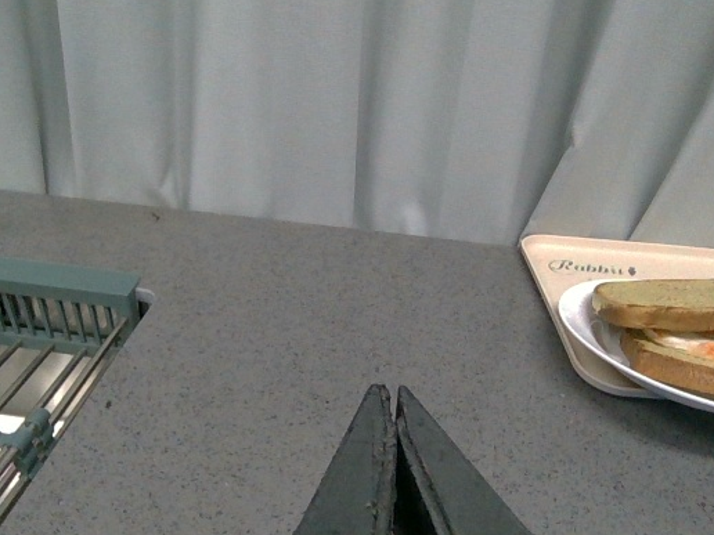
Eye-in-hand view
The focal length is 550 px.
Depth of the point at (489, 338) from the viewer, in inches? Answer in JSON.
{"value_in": 20.3}
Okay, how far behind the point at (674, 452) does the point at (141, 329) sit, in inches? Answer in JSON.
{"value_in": 3.0}
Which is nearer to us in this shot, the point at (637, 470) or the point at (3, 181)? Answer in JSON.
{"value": "point at (637, 470)"}
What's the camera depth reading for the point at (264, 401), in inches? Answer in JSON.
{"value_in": 16.4}
